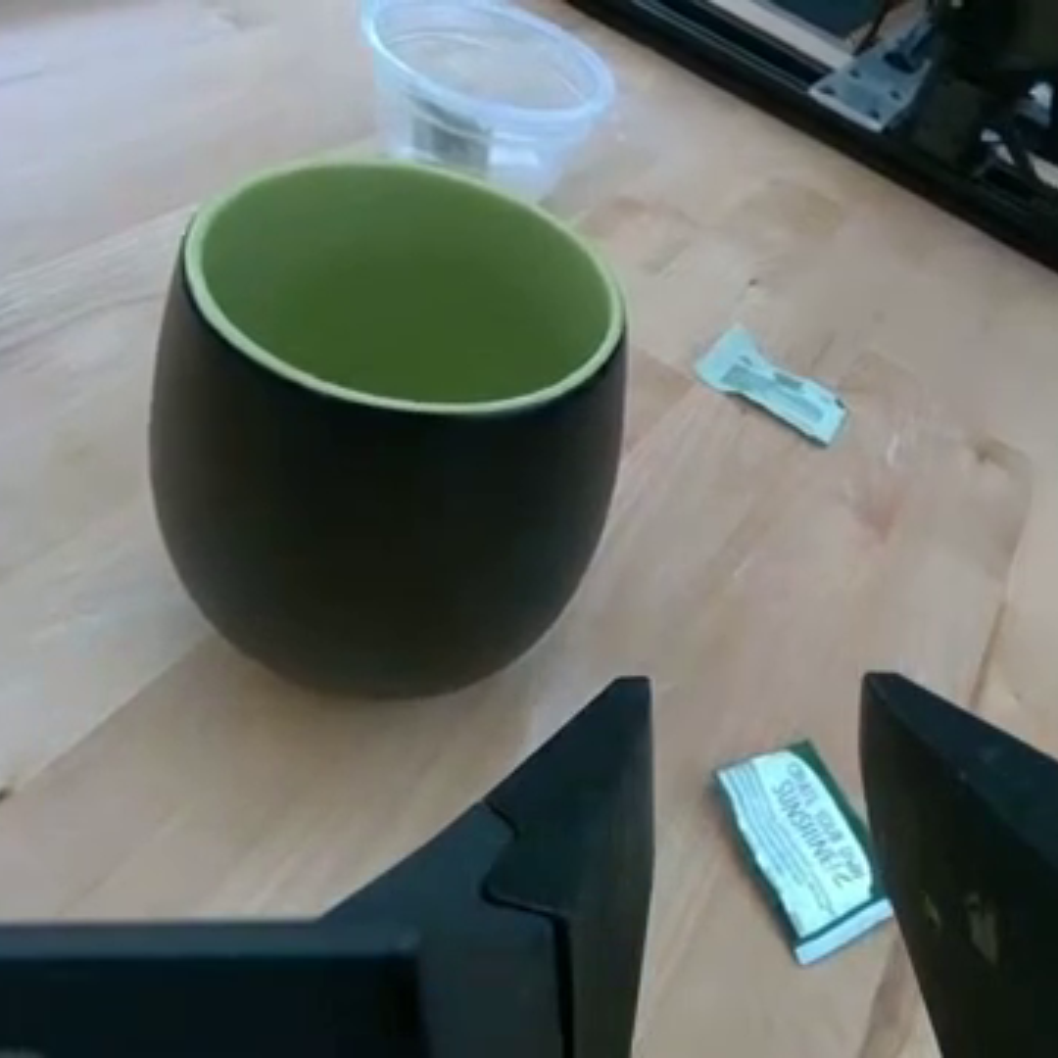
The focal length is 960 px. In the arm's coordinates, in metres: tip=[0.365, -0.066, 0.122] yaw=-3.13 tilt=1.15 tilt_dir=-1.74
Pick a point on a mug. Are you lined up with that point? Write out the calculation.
Mug: pixel (398, 412)
Spot straight below the gripper: (488, 1037)
Offset right in the picture: about -0.048 m
Offset up in the picture: about 0.068 m
Picture right, in the arm's axes = (cos(yaw), sin(yaw)) = (cos(-3.13), sin(-3.13)) = (-1.000, -0.012)
Picture up, in the arm's axes = (-sin(yaw), cos(yaw)) = (0.012, -1.000)
Move = offset right * picture right + offset up * picture up = -0.048 * (-1.000, -0.012) + 0.068 * (0.012, -1.000) = (0.049, -0.067) m
Target = tip + move = (0.365, -0.066) + (0.049, -0.067) = (0.414, -0.133) m
Distance to move = sqrt(0.049^2 + (-0.067)^2) = 0.083 m
Lined up (within 0.02 m)? 0.083 >= 0.02, so no
